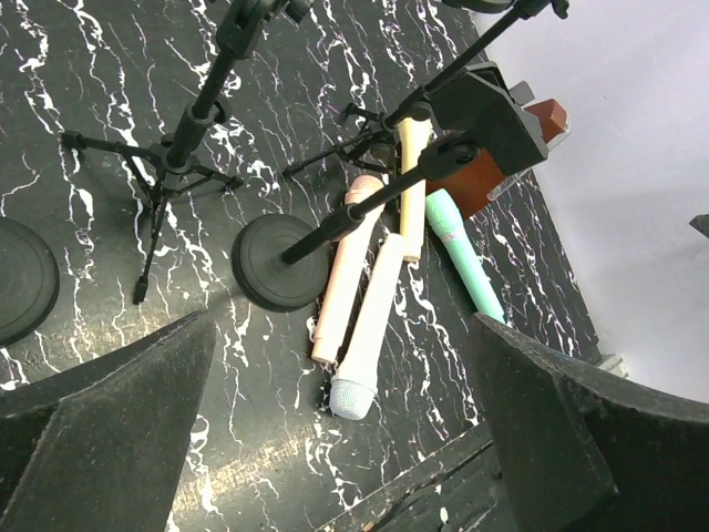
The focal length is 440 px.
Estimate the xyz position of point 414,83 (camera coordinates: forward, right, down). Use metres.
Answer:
(0.705, 0.112, -0.303)

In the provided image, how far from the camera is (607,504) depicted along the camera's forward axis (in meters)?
0.073

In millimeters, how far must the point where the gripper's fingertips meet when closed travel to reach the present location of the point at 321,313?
326

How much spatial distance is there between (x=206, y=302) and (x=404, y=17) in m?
0.613

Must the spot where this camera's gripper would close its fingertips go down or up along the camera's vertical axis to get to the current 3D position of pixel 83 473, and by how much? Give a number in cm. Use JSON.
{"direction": "down", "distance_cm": 1.8}

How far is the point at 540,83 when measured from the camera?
825mm

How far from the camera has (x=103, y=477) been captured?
0.270 ft

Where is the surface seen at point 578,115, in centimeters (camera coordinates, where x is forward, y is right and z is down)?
(78.0, 42.2, -27.9)

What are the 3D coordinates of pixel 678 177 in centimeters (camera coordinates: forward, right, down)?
(68.5, 53.1, -14.7)

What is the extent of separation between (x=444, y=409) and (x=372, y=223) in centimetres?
25.4

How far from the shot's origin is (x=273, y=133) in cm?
52.5

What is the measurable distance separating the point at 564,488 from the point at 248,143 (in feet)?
1.586

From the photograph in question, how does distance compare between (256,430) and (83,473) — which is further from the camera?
(256,430)

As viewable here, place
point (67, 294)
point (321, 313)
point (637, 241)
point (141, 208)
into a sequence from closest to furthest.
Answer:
point (67, 294) < point (141, 208) < point (321, 313) < point (637, 241)

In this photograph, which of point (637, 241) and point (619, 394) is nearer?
point (619, 394)

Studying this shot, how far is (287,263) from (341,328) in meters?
0.092

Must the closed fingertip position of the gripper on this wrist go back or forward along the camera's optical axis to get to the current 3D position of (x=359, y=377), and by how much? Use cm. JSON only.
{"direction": "forward", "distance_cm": 29.5}

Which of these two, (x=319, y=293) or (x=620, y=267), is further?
(x=620, y=267)

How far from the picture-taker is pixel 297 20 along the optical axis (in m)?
0.243

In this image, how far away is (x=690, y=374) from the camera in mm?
729

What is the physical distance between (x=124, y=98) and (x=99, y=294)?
8.06 inches

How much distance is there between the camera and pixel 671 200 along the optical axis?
0.697 m

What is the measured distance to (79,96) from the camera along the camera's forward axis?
0.412 m

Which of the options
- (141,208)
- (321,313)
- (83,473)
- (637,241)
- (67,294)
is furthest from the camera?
(637,241)

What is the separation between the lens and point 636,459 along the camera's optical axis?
64 mm

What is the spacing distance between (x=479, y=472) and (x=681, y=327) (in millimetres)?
458

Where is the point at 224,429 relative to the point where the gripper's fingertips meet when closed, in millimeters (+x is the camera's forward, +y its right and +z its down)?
(253, -112, 131)
